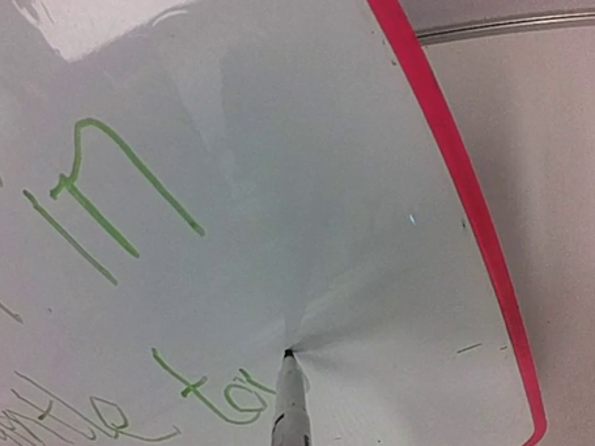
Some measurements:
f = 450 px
Input: Camera-to-surface at [479, 220] range?
Output: ~117 mm
Input: Find the distance between the surface at [560, 170] and the surface at [192, 317].
Output: ~268 mm
Input: How much farther off is the surface at [505, 64] than the surface at [375, 345]?
Output: ~213 mm
Input: Looking at this photo, what's the depth of the surface at [264, 301]?
Output: ~136 mm
Input: Between the surface at [511, 127] and the surface at [192, 317], which is further from where the shot was taken?
Output: the surface at [511, 127]
Input: Give the depth of the surface at [560, 170] relative to the camera.
Output: ~280 mm
